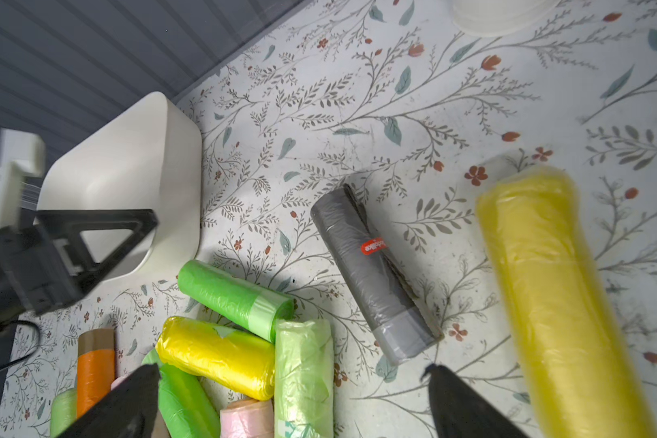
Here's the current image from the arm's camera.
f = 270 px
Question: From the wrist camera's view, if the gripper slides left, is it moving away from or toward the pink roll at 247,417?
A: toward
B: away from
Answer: A

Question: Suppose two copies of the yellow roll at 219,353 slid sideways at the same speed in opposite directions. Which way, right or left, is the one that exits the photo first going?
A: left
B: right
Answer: A

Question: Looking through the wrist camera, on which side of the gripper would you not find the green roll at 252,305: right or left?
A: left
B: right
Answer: B

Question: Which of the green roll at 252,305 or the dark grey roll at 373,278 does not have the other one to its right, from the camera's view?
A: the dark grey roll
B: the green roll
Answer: A

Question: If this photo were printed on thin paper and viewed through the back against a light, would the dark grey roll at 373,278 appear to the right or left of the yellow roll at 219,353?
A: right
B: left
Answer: B

